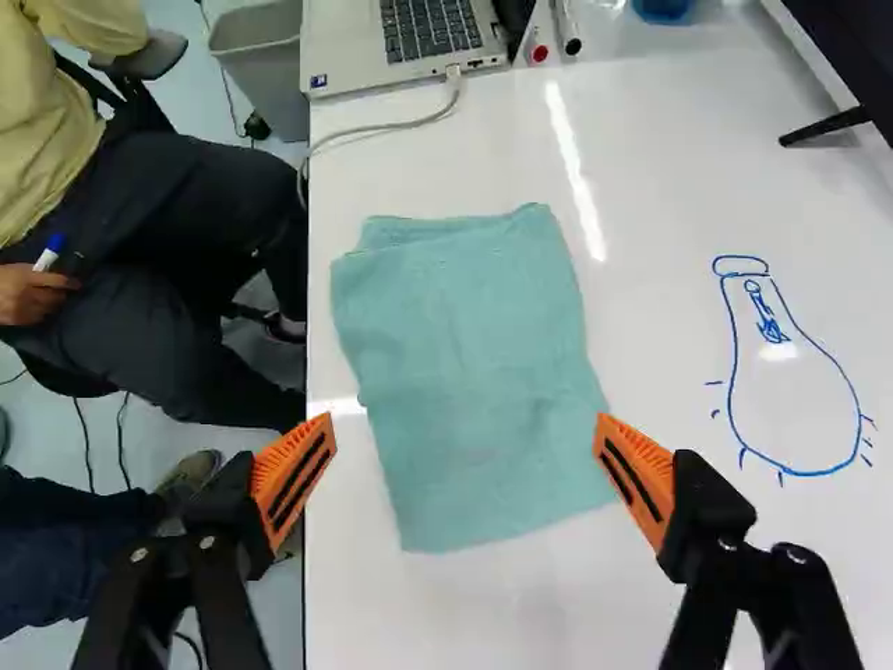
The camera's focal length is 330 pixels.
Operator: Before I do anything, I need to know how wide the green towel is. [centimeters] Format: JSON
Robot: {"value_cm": 16.8}
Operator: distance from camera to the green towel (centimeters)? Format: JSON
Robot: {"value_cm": 24.0}
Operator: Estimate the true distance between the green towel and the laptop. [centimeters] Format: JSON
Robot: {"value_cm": 37.0}
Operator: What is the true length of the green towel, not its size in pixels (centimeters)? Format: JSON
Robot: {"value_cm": 24.3}
